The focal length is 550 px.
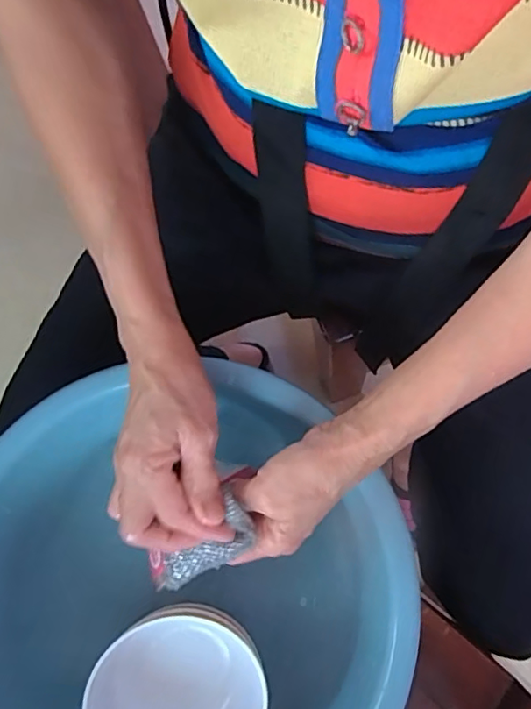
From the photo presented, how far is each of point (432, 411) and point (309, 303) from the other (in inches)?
7.17

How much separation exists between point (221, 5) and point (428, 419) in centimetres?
23.8

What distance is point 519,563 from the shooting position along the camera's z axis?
0.465 meters

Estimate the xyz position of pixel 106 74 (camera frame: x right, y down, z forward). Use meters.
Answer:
(-0.090, -0.162, 0.332)

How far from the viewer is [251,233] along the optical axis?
15.64 inches

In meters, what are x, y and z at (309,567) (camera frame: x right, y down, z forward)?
(0.037, 0.171, 0.435)

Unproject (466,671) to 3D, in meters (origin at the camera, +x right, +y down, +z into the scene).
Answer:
(0.165, 0.260, 0.428)

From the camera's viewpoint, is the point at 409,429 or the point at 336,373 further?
the point at 336,373

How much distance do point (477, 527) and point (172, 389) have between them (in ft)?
1.146

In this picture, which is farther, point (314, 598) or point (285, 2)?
point (314, 598)

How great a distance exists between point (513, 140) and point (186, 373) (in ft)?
0.765

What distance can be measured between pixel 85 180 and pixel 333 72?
0.158 m

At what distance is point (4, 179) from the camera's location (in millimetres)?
1249

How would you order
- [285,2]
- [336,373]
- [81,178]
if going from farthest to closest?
[336,373]
[81,178]
[285,2]

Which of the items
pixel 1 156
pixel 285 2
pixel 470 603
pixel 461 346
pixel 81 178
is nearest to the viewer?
pixel 285 2

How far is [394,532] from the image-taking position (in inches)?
14.12

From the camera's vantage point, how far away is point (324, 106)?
0.914 ft

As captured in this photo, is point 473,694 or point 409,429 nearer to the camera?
point 409,429

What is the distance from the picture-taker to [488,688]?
1.372 ft

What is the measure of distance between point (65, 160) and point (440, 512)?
17.88 inches

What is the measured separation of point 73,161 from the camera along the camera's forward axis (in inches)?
13.07

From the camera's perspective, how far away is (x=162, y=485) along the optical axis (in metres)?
0.328

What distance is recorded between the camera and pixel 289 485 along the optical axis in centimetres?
32.2
